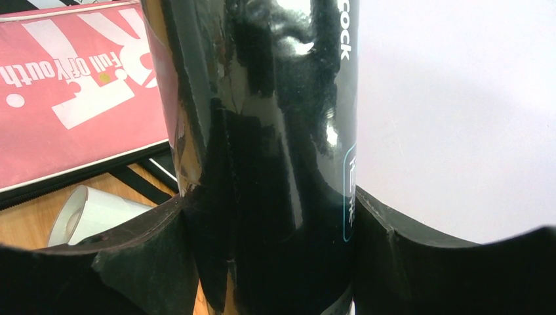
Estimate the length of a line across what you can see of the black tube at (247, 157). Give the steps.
Actual size ≈ 5.7 cm
Endpoints: (174, 157), (354, 157)
Apparent size = 354 − 174 = 180 px
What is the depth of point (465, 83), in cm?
49.8
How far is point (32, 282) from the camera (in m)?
0.047
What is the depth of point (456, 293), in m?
0.055
